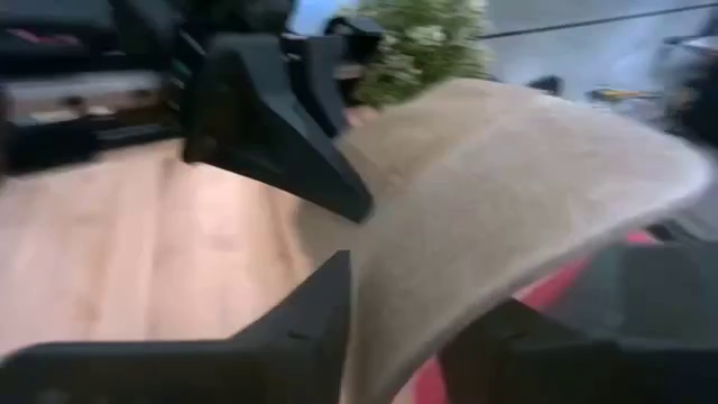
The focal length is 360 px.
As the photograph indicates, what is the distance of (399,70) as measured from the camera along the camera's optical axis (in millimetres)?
384

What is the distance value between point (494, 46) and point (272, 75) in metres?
3.174

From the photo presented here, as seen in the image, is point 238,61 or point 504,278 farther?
point 238,61

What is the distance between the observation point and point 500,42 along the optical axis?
9.539ft

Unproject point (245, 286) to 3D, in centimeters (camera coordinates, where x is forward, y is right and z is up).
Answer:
(36.1, -11.1, -8.2)

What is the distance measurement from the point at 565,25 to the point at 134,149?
370.0 cm

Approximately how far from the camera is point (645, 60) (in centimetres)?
265.4

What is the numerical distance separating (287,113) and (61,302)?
0.362 meters

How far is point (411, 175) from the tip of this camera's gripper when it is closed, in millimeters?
34

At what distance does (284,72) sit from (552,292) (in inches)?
10.21

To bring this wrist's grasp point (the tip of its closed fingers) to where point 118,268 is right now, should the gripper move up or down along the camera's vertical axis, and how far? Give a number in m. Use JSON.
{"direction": "down", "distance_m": 0.049}

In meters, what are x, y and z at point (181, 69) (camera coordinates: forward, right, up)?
(0.131, -0.064, 0.049)

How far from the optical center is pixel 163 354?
1.35 inches

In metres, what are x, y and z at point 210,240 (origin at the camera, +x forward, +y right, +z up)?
(0.402, -0.163, -0.040)

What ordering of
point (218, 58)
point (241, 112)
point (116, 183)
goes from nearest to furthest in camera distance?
point (218, 58) → point (241, 112) → point (116, 183)

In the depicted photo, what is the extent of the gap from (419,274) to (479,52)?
0.384m

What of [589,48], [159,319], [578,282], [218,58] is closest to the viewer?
[218,58]

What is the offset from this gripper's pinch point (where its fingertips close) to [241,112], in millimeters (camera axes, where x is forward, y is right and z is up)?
(35, -56, 55)

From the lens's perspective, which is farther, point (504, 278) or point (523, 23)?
point (523, 23)

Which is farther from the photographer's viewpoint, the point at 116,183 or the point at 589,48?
the point at 589,48

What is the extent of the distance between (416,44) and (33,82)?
331mm

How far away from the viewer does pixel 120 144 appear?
533 millimetres

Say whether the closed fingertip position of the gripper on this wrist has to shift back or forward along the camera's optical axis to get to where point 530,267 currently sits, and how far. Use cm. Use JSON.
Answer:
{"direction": "back", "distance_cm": 3.4}

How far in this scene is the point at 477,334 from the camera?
0.230 feet

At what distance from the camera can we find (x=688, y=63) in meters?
2.425

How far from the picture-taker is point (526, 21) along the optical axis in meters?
3.152

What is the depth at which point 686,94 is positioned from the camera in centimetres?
200.7
